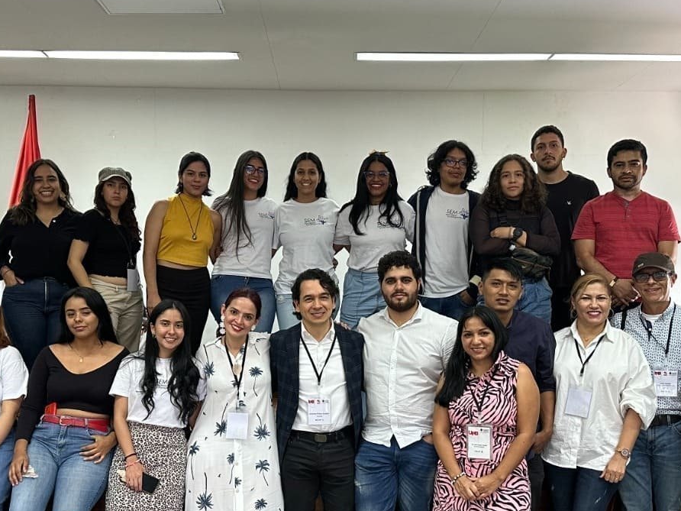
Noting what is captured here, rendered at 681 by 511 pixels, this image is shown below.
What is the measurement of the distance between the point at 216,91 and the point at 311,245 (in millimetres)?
3507

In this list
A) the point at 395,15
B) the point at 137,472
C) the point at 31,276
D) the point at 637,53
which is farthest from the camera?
the point at 637,53

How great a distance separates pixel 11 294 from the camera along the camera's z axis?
4007 millimetres

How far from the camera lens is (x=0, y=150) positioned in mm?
7433

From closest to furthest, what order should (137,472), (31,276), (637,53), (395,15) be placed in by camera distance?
(137,472) → (31,276) → (395,15) → (637,53)

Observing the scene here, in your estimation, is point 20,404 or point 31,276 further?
point 31,276

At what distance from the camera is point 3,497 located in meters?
3.28

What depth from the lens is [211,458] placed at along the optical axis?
325cm

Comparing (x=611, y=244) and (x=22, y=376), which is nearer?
(x=22, y=376)

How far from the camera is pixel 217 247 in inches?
176

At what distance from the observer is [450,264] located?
4.17 metres

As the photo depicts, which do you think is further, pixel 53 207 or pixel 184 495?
pixel 53 207

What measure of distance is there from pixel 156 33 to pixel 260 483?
3.61m

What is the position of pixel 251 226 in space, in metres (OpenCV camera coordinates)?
(-0.49, -0.16, 4.50)

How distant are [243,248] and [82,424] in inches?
56.4

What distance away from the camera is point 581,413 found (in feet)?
10.8

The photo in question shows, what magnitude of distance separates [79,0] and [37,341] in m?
2.24

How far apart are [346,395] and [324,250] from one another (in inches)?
51.7

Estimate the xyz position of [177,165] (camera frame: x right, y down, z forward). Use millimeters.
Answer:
(-1505, -820, 7531)

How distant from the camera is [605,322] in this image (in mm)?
3391

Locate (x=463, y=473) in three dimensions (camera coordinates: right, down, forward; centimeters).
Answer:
(48, 86, 312)

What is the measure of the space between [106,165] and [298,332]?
186 inches

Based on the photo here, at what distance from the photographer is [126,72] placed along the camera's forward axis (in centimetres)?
686
